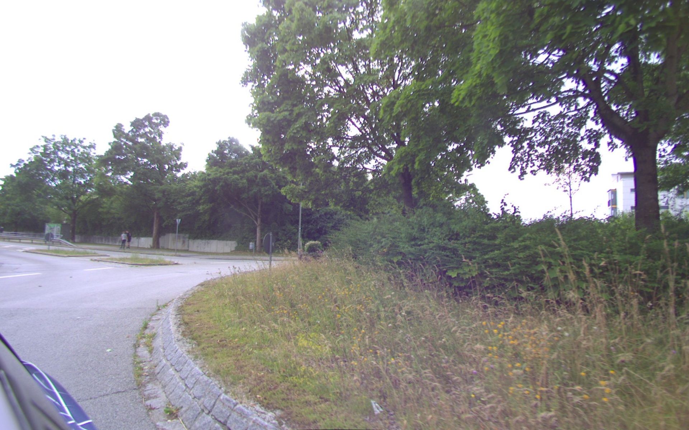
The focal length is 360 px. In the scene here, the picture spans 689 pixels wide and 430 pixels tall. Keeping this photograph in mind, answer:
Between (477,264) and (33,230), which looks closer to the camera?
(477,264)

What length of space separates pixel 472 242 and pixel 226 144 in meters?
26.9

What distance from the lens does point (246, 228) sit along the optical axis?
103 feet

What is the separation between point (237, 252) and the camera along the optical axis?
104 feet

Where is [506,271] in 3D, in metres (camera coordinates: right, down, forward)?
(2.32, 0.78, 4.97)

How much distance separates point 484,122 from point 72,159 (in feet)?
176

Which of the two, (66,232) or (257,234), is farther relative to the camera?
(66,232)

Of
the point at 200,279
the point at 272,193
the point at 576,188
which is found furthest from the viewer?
the point at 272,193

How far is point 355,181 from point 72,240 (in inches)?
1824

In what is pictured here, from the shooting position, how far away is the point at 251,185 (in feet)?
91.3

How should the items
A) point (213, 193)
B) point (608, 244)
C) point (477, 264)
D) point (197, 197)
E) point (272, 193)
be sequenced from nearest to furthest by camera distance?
point (608, 244), point (477, 264), point (272, 193), point (213, 193), point (197, 197)

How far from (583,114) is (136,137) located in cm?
3773

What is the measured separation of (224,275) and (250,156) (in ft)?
63.1

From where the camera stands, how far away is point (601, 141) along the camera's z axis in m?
7.44

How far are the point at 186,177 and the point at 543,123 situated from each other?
3250cm

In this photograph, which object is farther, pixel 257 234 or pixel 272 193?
pixel 257 234

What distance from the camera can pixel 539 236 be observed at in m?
4.89

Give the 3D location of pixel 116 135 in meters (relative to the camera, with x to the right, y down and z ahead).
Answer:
(-21.37, -7.27, 34.31)

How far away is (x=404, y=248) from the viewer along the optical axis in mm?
6036

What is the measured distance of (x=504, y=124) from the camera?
477 centimetres

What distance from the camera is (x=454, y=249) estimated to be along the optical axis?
5.50 metres

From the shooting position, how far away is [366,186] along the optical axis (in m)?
14.2

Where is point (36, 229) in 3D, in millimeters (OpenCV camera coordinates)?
(-51736, 2690, 61112)
